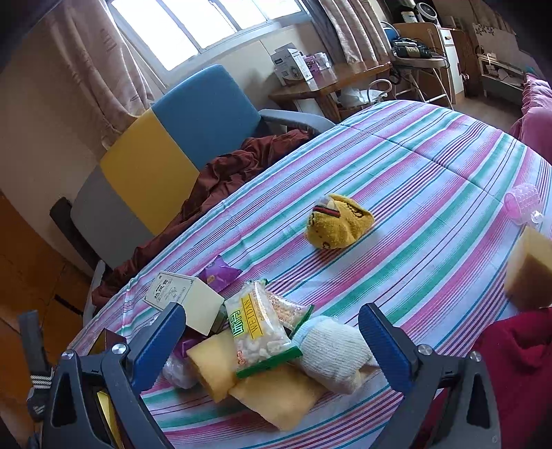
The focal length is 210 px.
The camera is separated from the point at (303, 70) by 83 cm.
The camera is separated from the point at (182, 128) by 77 cm.
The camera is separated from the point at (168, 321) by 9 cm.
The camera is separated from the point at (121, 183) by 79 cm.
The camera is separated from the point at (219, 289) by 28 cm.
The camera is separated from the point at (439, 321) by 14 cm.
